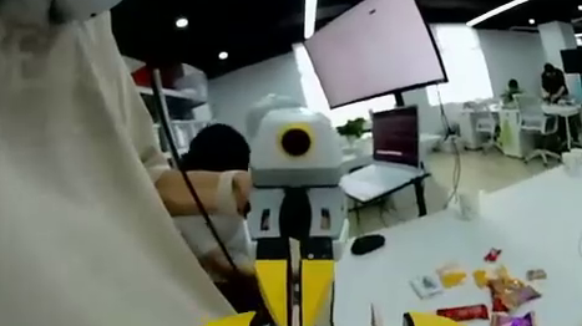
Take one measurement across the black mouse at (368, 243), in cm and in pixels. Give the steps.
True size ≈ 9.5 cm
Edge pixels: (351, 248), (384, 240)
Size in pixels = √((384 − 351)² + (248 − 240)²) = 34 px
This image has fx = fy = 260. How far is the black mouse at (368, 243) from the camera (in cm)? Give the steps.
Distance = focal length × true size ÷ size in pixels = 260 × 9.5 ÷ 34 = 72.6 cm
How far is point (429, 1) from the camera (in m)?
3.481
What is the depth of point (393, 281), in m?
0.561
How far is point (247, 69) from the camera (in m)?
4.349
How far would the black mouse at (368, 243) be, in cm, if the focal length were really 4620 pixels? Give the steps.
Distance = focal length × true size ÷ size in pixels = 4620 × 9.5 ÷ 34 = 1290.9 cm
